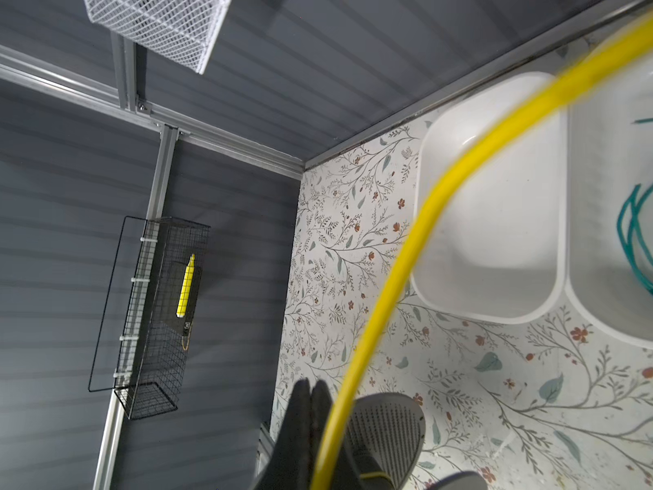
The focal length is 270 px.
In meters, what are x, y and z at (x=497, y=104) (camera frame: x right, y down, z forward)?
(0.201, -0.156, 0.332)

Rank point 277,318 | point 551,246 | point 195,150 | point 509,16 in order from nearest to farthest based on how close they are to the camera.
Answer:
point 551,246 → point 509,16 → point 195,150 → point 277,318

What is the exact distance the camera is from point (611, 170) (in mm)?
277

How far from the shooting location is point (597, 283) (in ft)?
0.832

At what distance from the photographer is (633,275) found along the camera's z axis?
0.258m

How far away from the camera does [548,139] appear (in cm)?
32.1

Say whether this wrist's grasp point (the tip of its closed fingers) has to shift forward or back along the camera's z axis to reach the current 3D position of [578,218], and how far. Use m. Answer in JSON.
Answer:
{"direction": "forward", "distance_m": 0.160}

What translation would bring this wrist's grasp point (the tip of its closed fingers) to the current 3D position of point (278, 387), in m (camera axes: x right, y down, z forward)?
(-0.130, 0.319, 0.663)

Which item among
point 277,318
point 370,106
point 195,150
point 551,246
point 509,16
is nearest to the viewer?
point 551,246

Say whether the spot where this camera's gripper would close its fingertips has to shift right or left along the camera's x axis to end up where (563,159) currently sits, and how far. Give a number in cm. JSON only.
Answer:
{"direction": "right", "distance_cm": 21.8}

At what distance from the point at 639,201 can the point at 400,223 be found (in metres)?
0.279

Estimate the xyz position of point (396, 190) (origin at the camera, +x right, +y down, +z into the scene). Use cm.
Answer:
(12.5, -9.5, 50.9)

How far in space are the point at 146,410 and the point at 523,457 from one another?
2.412 ft

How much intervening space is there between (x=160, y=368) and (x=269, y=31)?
71.1 cm

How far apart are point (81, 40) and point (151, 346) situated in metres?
0.598

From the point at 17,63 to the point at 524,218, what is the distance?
0.908 meters

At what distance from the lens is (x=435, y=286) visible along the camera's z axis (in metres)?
0.370

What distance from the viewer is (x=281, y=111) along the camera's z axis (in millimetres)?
606

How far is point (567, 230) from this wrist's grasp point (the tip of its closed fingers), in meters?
0.269

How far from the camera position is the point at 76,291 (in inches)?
22.35

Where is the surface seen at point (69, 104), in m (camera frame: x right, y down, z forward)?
(-0.561, -0.286, 0.562)

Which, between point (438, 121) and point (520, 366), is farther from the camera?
point (438, 121)

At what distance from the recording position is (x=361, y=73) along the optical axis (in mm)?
471

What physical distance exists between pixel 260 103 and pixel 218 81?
9.3 centimetres

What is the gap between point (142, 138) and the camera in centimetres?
63.9

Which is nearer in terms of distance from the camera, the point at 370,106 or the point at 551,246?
the point at 551,246

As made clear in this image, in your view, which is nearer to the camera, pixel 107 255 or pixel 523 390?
pixel 523 390
